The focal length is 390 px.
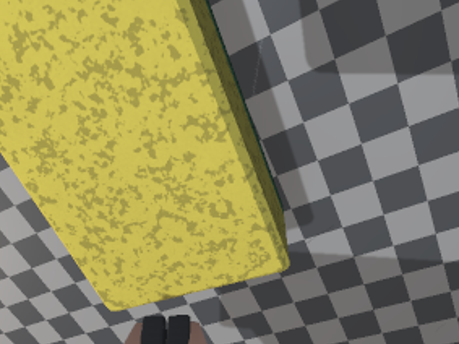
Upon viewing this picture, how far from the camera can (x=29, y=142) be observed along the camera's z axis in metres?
0.090

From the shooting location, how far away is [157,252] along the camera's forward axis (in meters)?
0.101

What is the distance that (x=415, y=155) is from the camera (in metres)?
0.122

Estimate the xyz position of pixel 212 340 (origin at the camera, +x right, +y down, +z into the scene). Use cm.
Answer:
(-0.7, 7.1, 15.9)

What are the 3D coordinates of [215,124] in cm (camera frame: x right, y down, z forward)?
(-0.3, -1.0, 8.6)

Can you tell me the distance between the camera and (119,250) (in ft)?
0.334

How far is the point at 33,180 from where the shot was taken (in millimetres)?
94

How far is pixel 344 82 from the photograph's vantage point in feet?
0.375

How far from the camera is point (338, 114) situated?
118 millimetres

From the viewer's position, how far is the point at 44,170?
93mm

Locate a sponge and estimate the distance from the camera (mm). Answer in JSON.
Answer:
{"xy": [117, 106], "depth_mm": 86}
